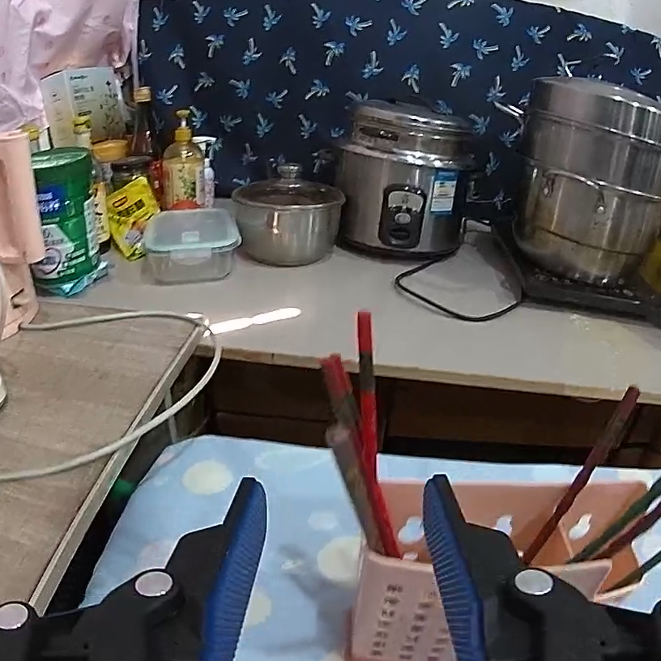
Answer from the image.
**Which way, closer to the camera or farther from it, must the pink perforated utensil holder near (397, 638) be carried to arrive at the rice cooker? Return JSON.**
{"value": "farther"}

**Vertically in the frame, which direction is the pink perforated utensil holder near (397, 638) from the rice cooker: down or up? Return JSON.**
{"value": "down"}

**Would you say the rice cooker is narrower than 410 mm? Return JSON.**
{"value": true}

